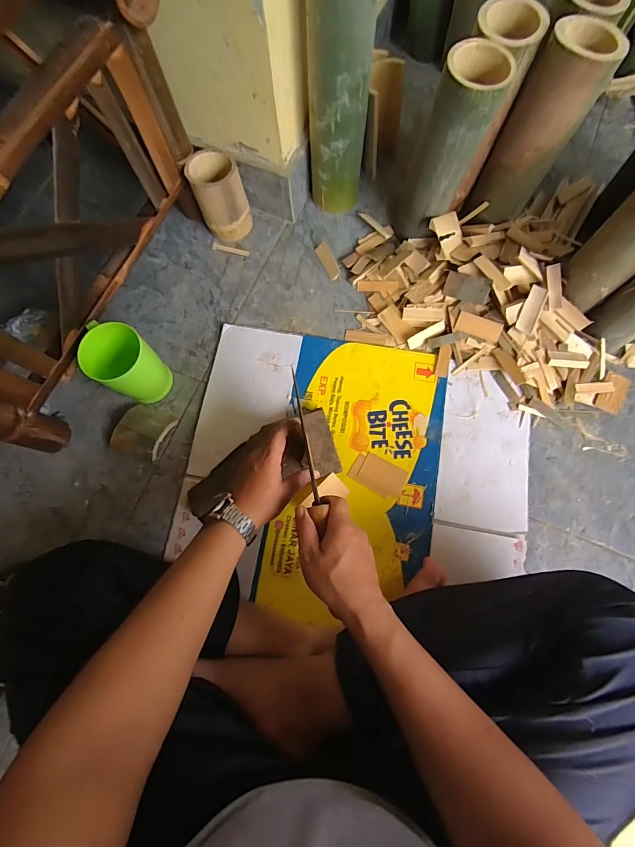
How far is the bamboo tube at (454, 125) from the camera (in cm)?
57.6
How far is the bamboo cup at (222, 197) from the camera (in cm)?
67.9
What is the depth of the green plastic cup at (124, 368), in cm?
58.9
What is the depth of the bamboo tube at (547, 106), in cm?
57.2
